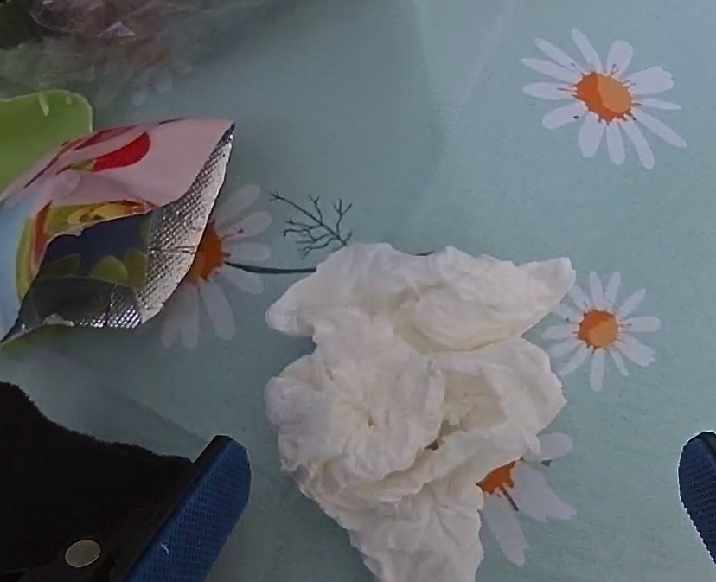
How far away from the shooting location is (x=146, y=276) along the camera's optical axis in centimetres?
14.3

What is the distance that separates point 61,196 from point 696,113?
0.707 feet

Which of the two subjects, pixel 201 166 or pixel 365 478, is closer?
pixel 365 478

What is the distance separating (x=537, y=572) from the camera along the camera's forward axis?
129mm

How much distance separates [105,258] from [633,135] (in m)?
0.18

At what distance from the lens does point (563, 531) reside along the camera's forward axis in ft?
0.43

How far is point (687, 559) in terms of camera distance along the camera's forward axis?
124 mm

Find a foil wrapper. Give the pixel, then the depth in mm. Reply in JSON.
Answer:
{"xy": [105, 234], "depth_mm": 132}

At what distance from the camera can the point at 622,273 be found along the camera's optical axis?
0.502ft

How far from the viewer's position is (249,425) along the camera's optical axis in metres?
0.15

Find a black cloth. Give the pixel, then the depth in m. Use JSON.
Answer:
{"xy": [35, 452], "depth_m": 0.095}

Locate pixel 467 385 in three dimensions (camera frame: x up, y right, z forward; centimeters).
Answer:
(-2.1, 2.4, 11.6)

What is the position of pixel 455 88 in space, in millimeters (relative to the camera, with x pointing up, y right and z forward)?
(72, 33, 178)

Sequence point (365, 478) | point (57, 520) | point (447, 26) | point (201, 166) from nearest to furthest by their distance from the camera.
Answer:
point (57, 520) < point (365, 478) < point (201, 166) < point (447, 26)

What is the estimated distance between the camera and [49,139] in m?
0.16

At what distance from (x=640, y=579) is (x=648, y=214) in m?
0.12

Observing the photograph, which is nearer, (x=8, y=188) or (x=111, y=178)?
(x=111, y=178)

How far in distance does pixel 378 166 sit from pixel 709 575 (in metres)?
0.17

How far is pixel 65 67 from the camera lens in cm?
16.5
